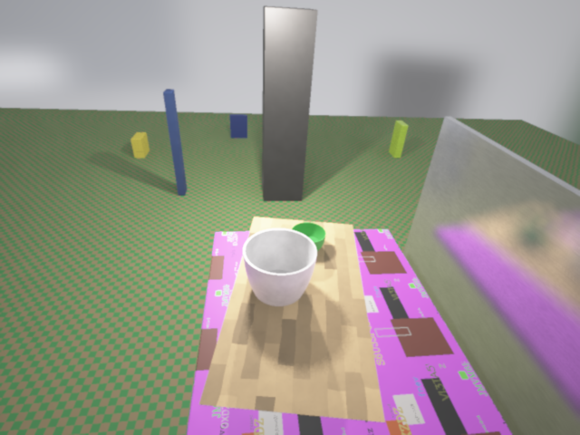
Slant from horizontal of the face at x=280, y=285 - 85 degrees
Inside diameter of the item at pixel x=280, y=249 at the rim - 18.1 cm
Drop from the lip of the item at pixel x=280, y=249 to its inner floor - 12.9 cm
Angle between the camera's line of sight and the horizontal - 33 degrees
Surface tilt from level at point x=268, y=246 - 82 degrees
